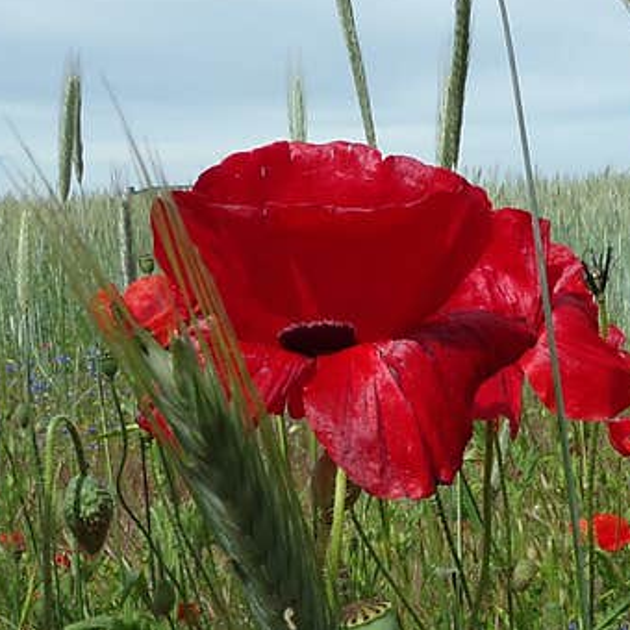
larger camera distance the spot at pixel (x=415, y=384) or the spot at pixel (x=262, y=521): the spot at pixel (x=415, y=384)
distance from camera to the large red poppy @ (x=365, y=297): 35.7 cm
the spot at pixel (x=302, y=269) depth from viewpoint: 35.3 cm
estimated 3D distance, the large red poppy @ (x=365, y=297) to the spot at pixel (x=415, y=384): 2.9 cm
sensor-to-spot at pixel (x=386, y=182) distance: 36.4 cm
